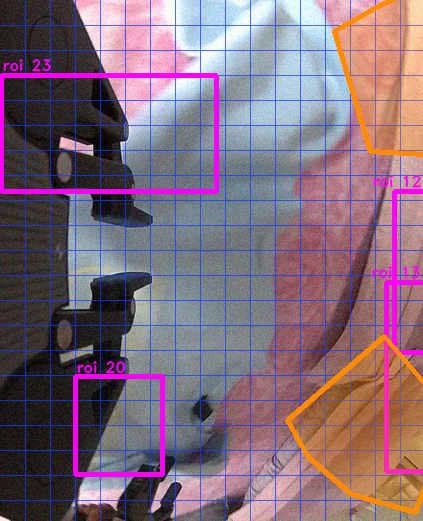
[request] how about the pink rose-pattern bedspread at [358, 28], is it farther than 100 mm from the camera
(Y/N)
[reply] Y
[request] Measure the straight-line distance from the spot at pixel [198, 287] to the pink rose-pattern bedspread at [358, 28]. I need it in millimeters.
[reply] 367 mm
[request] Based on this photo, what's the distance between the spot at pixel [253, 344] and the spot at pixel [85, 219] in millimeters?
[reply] 258 mm
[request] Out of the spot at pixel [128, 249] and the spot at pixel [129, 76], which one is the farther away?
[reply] The spot at pixel [128, 249]
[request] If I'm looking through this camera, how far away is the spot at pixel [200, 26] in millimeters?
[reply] 162 mm
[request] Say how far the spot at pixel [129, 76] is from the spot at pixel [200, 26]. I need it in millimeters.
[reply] 69 mm
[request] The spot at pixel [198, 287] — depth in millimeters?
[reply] 278 mm
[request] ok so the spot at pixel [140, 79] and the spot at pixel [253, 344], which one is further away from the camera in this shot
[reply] The spot at pixel [253, 344]
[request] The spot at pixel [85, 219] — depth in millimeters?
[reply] 197 mm
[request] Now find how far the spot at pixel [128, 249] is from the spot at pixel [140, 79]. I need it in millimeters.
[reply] 135 mm
